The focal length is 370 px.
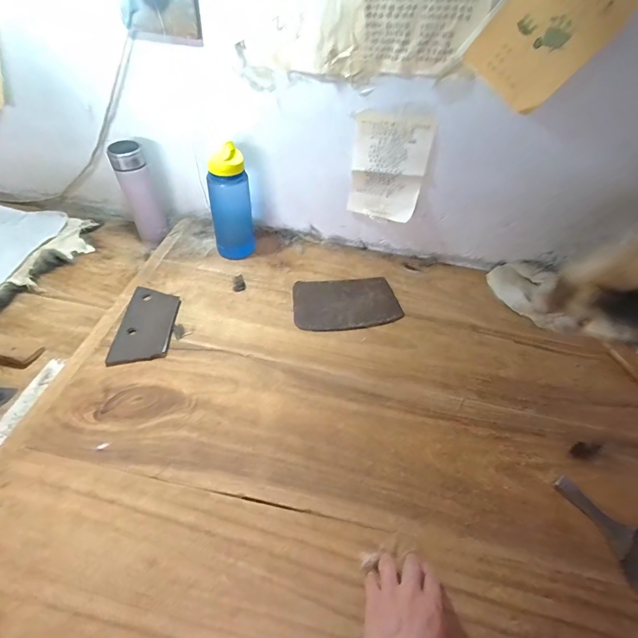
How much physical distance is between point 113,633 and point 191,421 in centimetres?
24.7

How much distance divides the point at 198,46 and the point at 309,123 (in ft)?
0.70

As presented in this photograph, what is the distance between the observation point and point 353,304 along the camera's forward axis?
73.6cm

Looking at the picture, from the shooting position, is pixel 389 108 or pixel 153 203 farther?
pixel 153 203

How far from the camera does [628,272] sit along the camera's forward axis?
499 millimetres

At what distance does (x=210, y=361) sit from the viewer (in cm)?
62.8

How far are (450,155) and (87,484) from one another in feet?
2.55

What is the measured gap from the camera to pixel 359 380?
0.62 metres

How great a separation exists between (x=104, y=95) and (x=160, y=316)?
44.9 cm

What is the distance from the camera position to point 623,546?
490 millimetres

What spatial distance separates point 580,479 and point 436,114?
0.62 metres

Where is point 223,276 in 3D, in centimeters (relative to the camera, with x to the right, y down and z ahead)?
(-19.9, -8.8, 77.0)

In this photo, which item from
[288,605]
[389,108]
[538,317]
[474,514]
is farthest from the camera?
[538,317]

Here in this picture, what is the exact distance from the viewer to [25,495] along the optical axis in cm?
48.3

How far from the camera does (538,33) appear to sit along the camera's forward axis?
0.47m

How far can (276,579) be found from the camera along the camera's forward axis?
0.44 m

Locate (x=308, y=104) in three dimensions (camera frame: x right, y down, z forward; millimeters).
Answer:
(-19, -371, 643)

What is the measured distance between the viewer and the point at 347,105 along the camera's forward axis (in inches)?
24.93

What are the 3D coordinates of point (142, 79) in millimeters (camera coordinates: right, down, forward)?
(-319, -432, 670)

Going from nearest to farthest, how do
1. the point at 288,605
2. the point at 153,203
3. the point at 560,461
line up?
the point at 288,605, the point at 560,461, the point at 153,203

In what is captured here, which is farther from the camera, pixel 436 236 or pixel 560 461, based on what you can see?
pixel 436 236

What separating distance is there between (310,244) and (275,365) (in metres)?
0.34

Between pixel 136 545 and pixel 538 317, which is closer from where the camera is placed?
pixel 136 545
